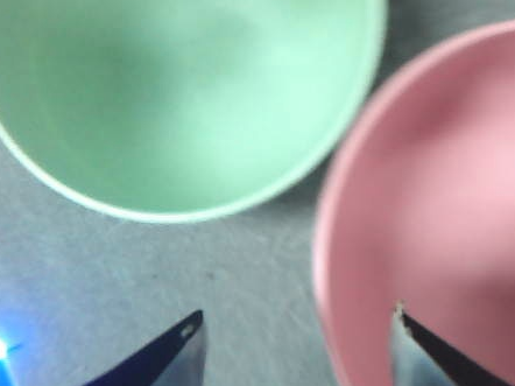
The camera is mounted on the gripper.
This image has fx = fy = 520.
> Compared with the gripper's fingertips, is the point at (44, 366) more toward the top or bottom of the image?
bottom
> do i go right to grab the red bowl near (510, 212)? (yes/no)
yes
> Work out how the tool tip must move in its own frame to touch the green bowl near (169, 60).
left 6.1cm, up 5.4cm, forward 14.4cm
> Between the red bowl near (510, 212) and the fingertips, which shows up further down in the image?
the fingertips
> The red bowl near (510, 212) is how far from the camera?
23.0cm
